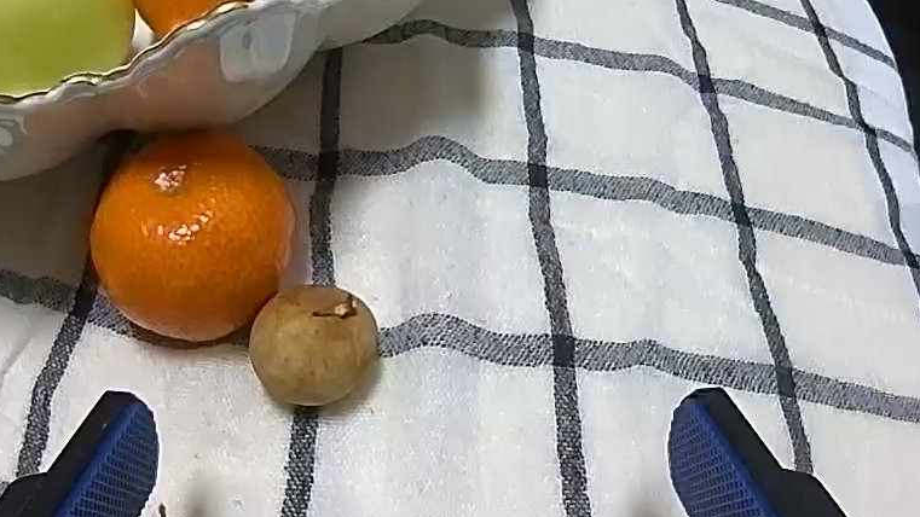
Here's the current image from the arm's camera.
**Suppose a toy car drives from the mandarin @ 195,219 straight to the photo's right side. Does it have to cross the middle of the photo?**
yes

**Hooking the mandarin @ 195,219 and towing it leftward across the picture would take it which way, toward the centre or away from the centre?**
away from the centre

